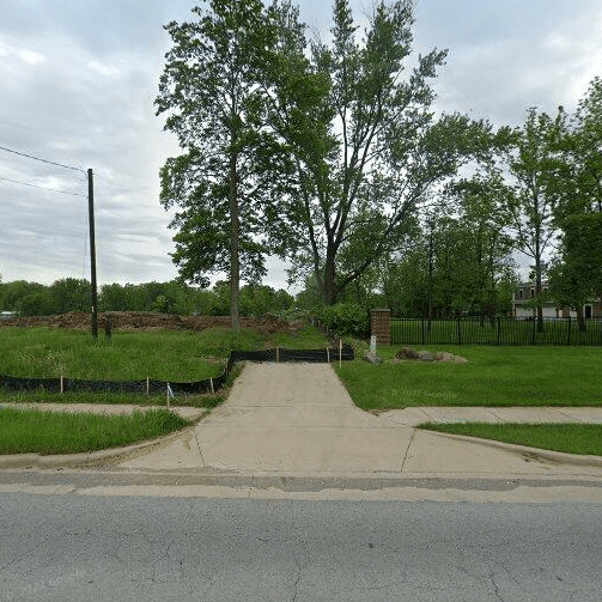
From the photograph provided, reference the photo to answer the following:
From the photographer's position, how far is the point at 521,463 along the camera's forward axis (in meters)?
5.59

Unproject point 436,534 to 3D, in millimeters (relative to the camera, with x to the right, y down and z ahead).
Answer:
(1243, 2161, 3691)

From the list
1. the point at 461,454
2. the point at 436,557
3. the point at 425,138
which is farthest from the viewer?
the point at 425,138

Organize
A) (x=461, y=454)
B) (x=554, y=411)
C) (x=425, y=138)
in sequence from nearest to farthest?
(x=461, y=454)
(x=554, y=411)
(x=425, y=138)

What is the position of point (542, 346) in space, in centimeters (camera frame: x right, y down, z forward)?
(1182, 227, 2012)

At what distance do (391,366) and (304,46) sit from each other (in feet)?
67.4

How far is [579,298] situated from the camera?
2462 centimetres

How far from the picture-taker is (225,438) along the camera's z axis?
6329 millimetres

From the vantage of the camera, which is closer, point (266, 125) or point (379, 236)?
point (266, 125)

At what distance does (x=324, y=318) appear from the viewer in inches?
831

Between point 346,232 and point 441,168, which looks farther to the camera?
point 346,232

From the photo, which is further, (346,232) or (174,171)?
(346,232)

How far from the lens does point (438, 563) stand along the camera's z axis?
3.23m

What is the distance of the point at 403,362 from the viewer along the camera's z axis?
13591 millimetres

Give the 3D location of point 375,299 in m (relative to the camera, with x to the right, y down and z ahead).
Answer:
(9.75, -0.08, 53.62)

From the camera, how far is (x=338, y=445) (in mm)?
6097

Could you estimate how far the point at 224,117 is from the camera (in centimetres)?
1926

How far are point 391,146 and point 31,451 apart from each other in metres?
23.5

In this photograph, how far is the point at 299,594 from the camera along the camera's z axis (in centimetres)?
278

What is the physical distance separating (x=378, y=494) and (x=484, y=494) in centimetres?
122

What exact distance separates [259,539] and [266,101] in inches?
793

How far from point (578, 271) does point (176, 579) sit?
27.7m

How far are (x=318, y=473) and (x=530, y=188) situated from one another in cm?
2957
